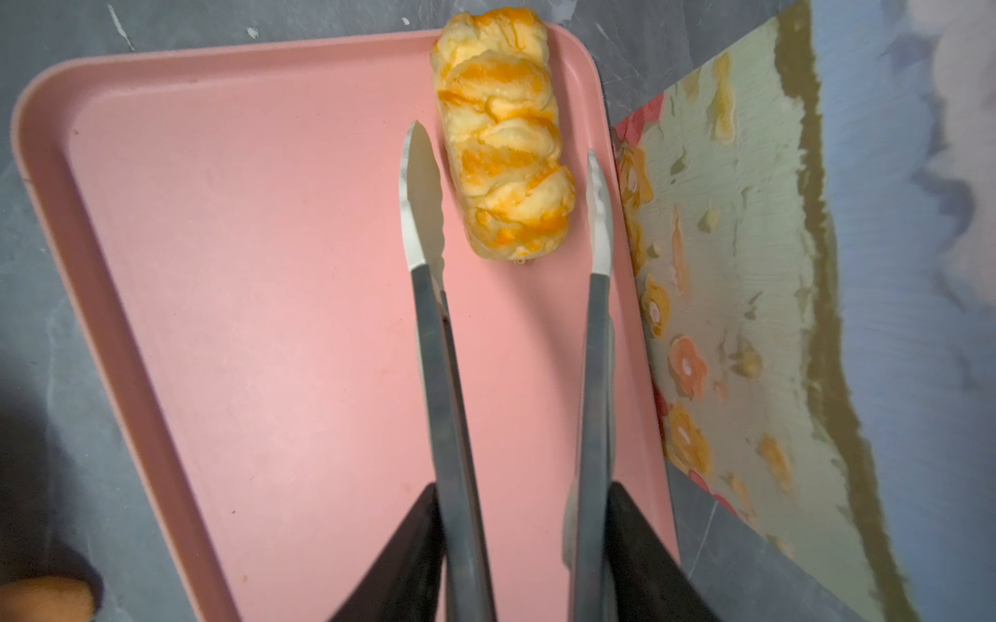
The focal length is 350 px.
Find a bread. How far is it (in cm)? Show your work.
Pixel: (489, 57)
Edge pixels: (446, 145), (558, 124)
Size in the image = sqrt((558 - 446)**2 + (145 - 124)**2) = 114 px
Actual size ~ 5.5 cm
Depth = focal length * actual size / size in the image = 350 * 5.5 / 114 = 16.9 cm
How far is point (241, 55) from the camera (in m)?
0.16
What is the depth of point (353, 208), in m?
0.19
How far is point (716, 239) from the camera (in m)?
0.16
